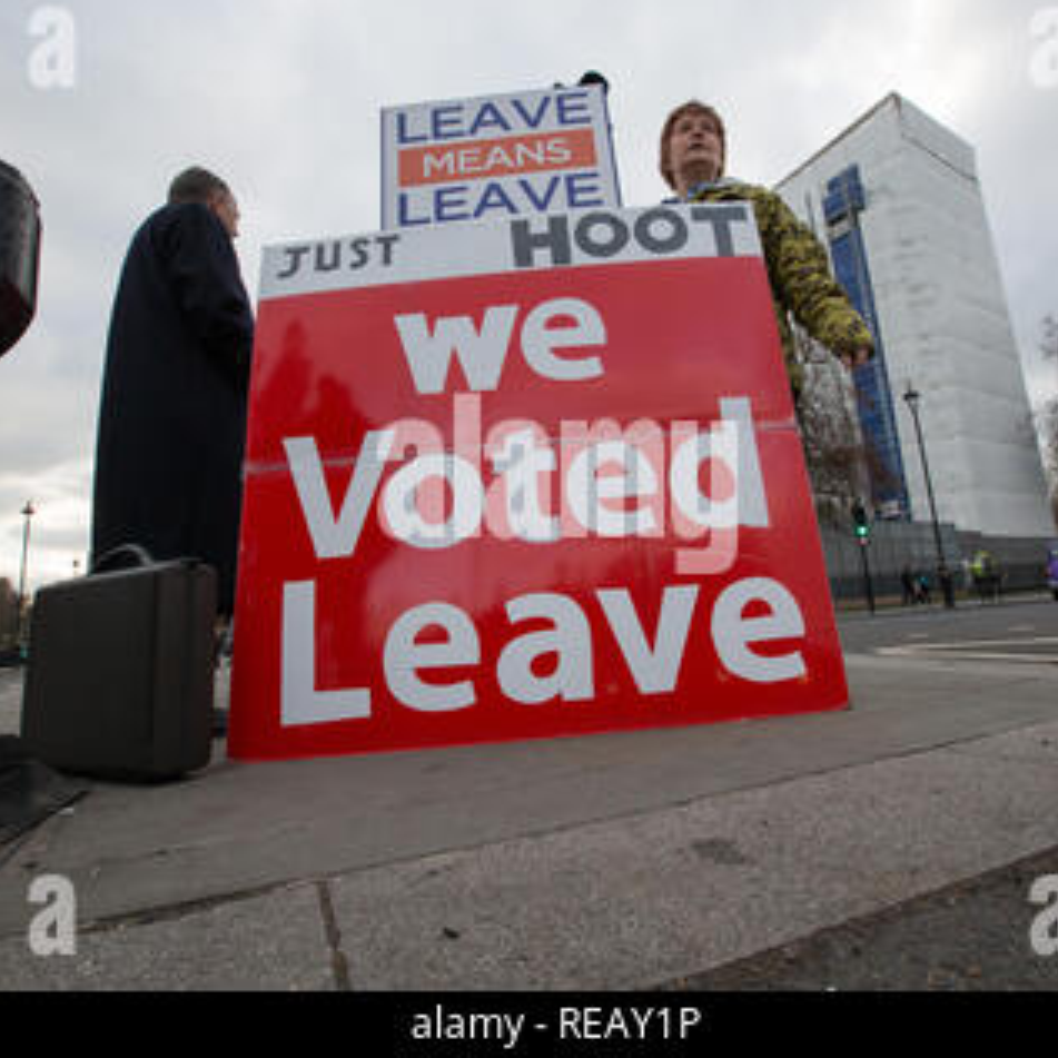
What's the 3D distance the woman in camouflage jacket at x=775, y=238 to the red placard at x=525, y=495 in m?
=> 1.16 meters.
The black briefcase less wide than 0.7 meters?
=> Yes.
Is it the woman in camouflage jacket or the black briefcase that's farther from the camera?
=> The woman in camouflage jacket.
